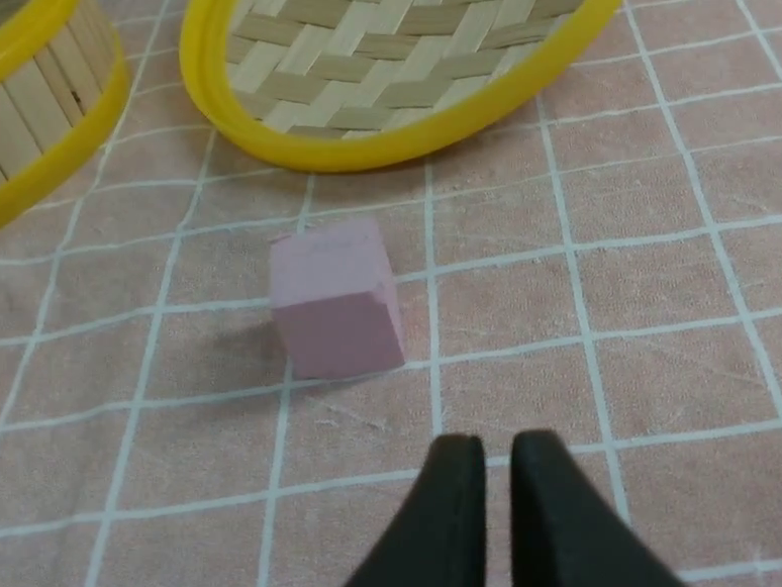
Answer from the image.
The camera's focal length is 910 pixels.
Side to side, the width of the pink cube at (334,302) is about 3.7 centimeters.
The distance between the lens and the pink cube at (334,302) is 26.7 centimeters.
